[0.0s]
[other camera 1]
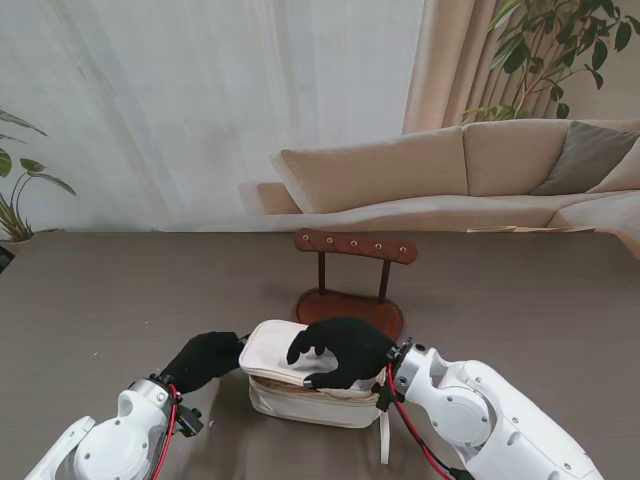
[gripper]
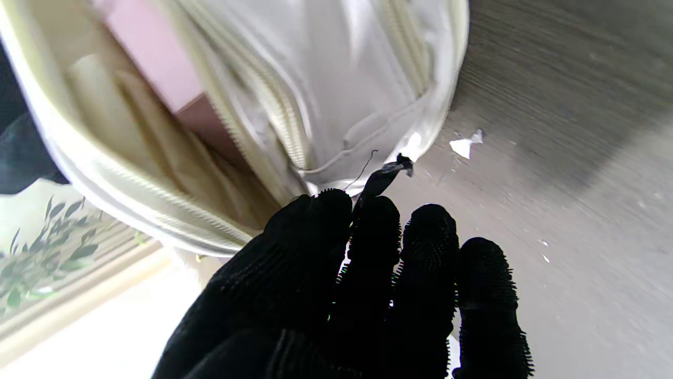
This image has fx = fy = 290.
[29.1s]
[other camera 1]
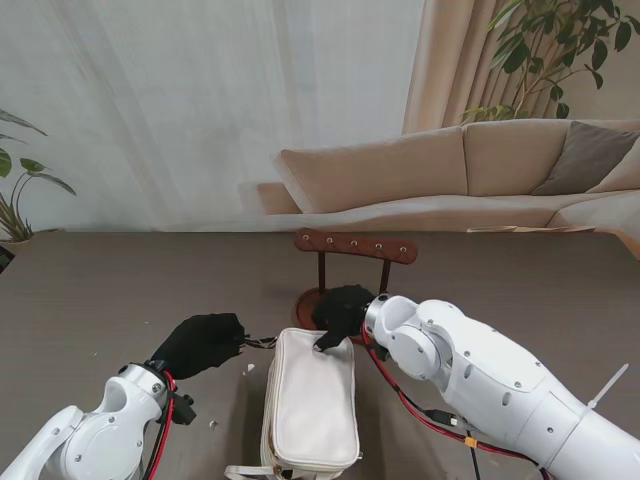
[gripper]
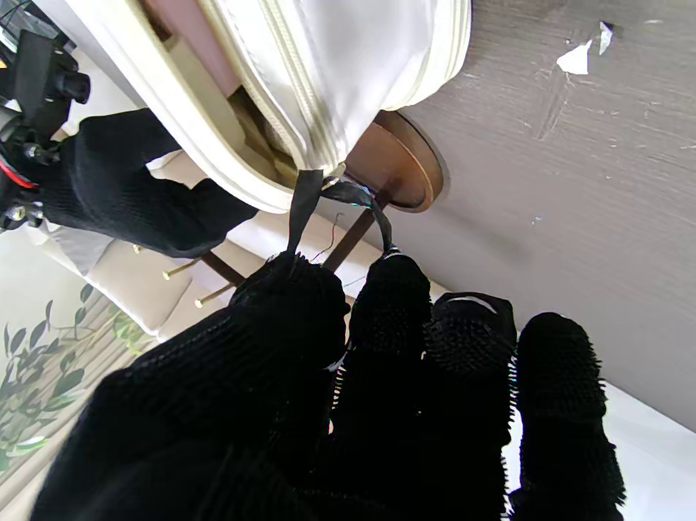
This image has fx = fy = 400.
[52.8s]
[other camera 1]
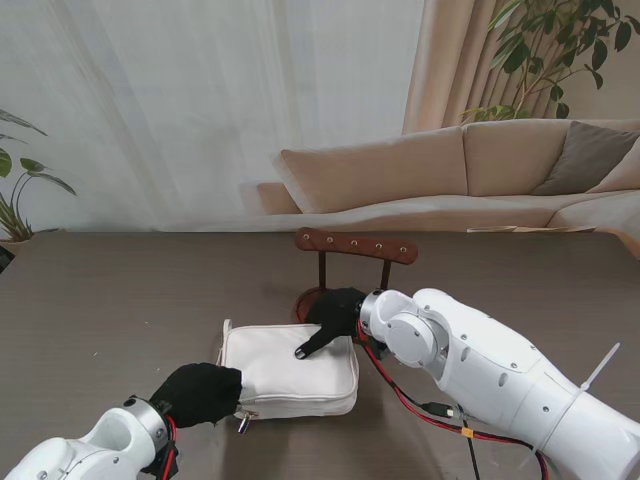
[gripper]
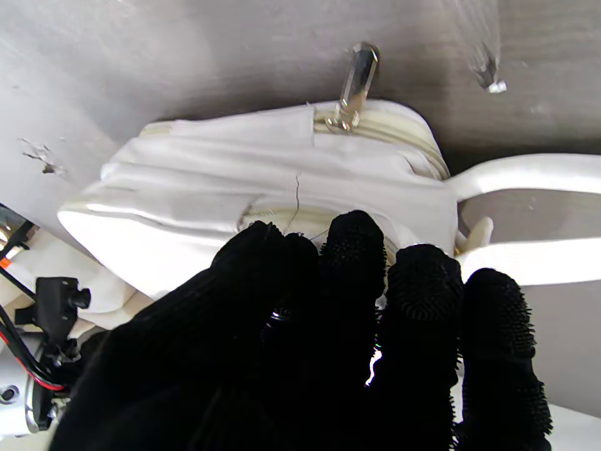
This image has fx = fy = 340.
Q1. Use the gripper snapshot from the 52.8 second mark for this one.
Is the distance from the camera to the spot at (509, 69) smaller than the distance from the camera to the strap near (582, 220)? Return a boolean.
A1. True

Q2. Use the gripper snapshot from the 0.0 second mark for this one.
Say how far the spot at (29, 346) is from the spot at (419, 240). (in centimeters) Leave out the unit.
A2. 74.1

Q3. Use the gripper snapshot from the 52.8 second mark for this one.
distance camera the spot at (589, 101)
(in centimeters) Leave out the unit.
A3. 12.3

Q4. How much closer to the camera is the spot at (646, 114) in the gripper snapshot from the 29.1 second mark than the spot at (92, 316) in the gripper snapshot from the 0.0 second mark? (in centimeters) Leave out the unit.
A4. 36.6

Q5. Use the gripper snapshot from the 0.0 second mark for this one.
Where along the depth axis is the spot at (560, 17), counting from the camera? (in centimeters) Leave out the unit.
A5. 8.0

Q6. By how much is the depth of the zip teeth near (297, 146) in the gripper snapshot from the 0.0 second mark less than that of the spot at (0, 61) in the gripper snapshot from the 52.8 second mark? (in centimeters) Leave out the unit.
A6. 16.6

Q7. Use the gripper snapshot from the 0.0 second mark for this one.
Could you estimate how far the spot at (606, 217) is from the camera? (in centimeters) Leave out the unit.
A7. 10.6

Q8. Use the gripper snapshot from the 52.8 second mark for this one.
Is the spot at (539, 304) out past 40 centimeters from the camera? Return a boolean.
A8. False

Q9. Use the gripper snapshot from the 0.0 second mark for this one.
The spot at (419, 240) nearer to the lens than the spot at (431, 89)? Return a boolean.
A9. True

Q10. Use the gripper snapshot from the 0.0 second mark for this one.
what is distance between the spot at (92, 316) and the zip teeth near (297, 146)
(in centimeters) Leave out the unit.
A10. 64.6

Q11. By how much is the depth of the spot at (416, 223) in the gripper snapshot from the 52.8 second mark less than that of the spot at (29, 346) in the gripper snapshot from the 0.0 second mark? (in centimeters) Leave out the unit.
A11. 36.3

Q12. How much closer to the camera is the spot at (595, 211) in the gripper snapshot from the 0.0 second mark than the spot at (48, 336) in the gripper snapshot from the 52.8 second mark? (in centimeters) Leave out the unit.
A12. 14.5

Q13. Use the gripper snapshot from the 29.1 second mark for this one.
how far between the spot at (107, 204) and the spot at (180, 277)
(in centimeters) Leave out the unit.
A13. 47.5

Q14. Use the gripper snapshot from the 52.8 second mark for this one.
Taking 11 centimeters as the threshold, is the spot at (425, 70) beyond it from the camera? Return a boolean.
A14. True

